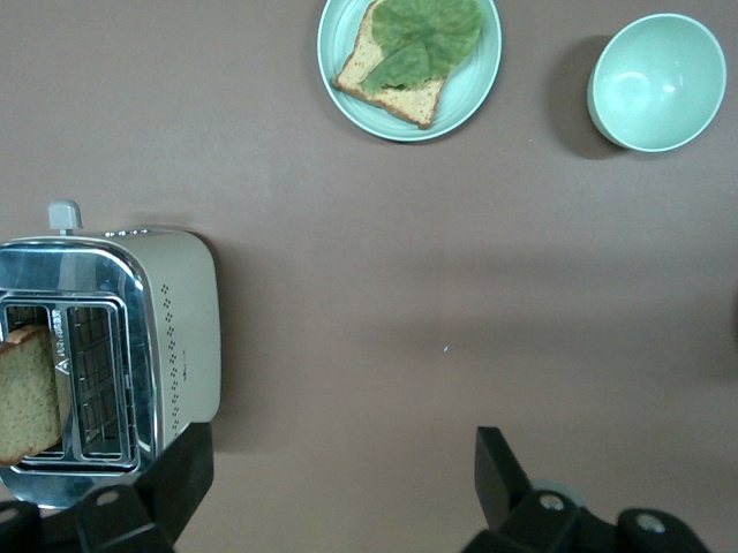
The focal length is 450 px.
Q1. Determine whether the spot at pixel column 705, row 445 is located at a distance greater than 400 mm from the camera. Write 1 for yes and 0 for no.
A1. 1

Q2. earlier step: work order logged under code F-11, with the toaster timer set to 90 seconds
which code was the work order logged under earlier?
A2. the work order was logged under code F-11.

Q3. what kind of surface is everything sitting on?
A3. it's all on a plain, smooth greyish-brown surface.

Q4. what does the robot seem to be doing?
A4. it looks like it's making a sandwich.

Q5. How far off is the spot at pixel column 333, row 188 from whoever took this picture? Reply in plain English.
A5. 528 mm from the camera.

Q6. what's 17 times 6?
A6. it's 102

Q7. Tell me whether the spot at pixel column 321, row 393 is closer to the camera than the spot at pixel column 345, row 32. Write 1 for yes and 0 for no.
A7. 0

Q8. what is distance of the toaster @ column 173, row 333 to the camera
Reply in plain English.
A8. Close to 417 mm.

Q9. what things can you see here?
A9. there's a toaster with a slice of bread, a plate with bread and a green leaf on it, an empty bowl, and parts of a black gripper.

